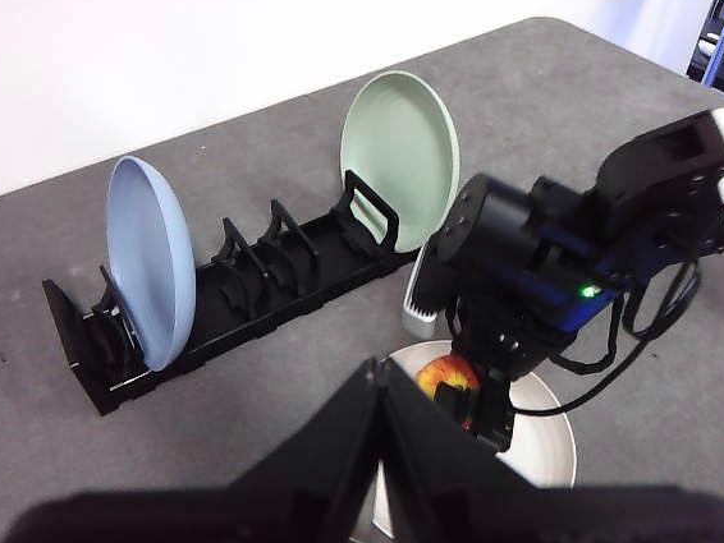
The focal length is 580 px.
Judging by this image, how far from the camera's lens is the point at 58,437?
0.540 m

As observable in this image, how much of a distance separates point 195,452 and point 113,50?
523 mm

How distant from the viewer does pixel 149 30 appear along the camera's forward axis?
0.755 meters

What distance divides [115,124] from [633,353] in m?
0.713

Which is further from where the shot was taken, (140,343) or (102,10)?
(102,10)

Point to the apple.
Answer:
(444,372)

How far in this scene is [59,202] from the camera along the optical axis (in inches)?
30.17

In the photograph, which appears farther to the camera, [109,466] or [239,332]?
[239,332]

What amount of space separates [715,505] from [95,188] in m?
0.839

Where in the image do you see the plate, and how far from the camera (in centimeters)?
[546, 442], 51.0 centimeters

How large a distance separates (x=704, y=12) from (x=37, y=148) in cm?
155.4

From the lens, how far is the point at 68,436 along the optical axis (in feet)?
1.774

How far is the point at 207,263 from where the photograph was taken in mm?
655

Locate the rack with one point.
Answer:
[242,295]

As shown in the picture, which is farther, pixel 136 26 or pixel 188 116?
pixel 188 116

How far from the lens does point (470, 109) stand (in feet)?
2.942

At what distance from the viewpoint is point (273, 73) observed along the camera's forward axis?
89.4 centimetres

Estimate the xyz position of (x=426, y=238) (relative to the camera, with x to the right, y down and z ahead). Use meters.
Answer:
(0.069, -0.036, 0.621)

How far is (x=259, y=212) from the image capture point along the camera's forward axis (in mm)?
747

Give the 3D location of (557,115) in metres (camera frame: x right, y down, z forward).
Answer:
(0.299, -0.239, 0.879)
